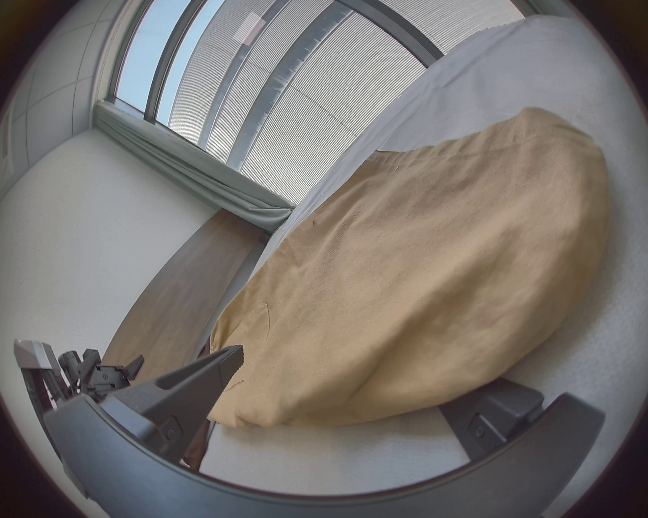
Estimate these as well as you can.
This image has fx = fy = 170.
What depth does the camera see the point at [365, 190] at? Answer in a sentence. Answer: In camera coordinates, the point at [365, 190] has a depth of 7.9 inches.
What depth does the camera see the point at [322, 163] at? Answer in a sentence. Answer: In camera coordinates, the point at [322, 163] has a depth of 42.1 inches.
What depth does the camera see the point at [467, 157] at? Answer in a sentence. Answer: In camera coordinates, the point at [467, 157] has a depth of 3.0 inches.
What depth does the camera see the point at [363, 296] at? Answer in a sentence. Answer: In camera coordinates, the point at [363, 296] has a depth of 3.3 inches.
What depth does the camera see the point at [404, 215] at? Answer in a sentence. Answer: In camera coordinates, the point at [404, 215] has a depth of 4.2 inches.
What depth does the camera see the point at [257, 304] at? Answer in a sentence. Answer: In camera coordinates, the point at [257, 304] has a depth of 10.1 inches.
